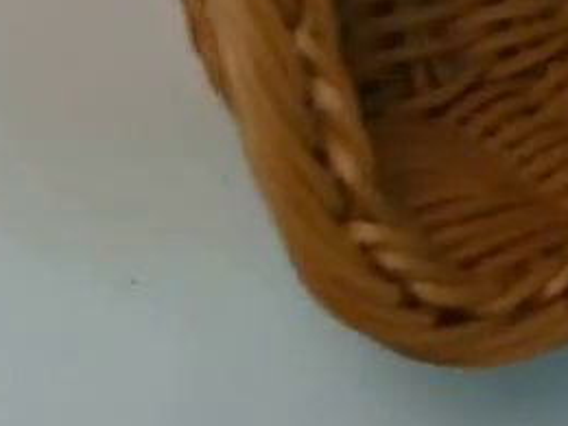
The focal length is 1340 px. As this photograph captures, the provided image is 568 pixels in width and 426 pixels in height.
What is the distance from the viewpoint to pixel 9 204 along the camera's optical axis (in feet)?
0.75

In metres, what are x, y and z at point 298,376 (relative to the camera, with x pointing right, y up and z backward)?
(0.003, -0.032, -0.258)

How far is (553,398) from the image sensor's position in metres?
0.29

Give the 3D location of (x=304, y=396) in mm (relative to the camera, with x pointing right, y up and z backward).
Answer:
(4, -36, -259)

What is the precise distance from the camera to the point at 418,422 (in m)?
0.27

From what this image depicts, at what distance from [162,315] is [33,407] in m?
0.03

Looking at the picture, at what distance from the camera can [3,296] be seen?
8.91 inches

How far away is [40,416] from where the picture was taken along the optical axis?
229 millimetres

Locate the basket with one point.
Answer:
[499, 95]

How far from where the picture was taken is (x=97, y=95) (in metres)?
0.24

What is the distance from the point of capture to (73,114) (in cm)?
23.4

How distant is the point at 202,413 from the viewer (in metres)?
0.25

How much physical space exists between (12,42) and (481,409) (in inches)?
4.90
